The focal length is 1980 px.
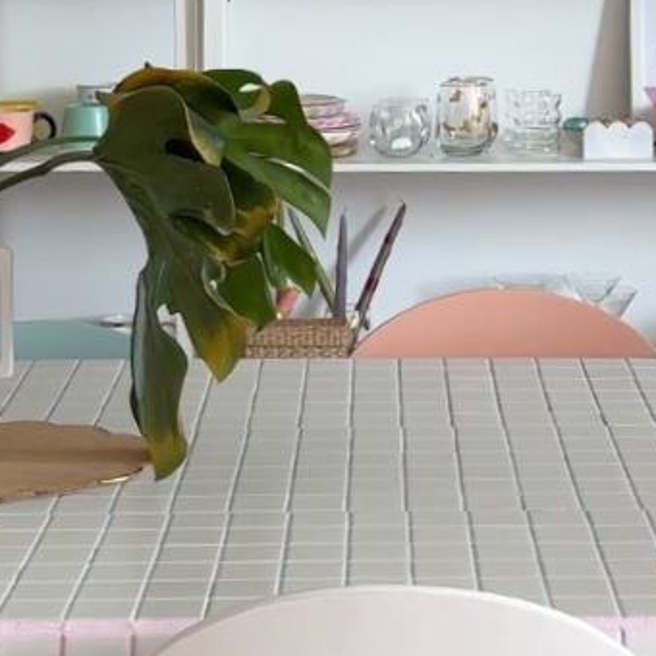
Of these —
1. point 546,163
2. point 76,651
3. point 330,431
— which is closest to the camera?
point 76,651

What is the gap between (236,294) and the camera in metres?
1.68

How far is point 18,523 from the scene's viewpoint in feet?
5.16

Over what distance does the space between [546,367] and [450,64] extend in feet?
4.42

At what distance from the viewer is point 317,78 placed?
11.2 ft

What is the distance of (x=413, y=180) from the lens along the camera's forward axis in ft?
11.3

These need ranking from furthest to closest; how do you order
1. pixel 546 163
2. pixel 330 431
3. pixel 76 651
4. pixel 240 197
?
pixel 546 163, pixel 330 431, pixel 240 197, pixel 76 651

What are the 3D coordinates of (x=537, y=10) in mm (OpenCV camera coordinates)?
(360, -546, 3375)

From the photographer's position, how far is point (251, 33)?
3.39 metres

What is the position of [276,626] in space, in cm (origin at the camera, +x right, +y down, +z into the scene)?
(-3, 16, 110)

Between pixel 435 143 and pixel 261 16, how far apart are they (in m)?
0.38

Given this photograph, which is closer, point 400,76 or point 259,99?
point 259,99

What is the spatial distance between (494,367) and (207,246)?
0.67 m

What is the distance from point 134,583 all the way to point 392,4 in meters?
2.11

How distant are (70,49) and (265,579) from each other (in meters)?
2.12

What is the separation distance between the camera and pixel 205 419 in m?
1.92

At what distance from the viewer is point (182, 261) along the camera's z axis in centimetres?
151

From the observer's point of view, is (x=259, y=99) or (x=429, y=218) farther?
(x=429, y=218)

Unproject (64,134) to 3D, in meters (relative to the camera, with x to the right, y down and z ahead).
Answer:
(-0.43, -0.32, 3.26)

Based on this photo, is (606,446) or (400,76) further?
(400,76)

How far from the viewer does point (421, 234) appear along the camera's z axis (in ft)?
11.3

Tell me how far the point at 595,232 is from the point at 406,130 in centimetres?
46

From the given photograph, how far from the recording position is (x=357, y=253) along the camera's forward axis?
346 centimetres
